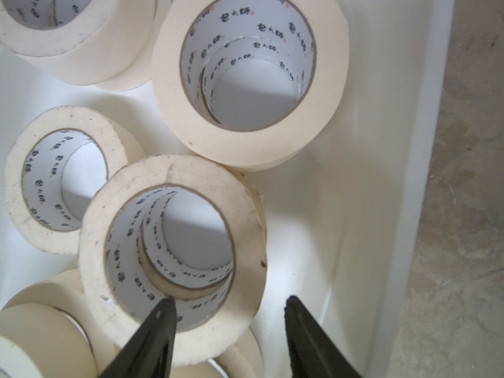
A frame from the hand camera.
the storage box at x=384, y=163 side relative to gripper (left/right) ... right
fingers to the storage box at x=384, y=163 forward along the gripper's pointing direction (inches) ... 2
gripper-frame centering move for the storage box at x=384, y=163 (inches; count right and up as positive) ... (3, 2)
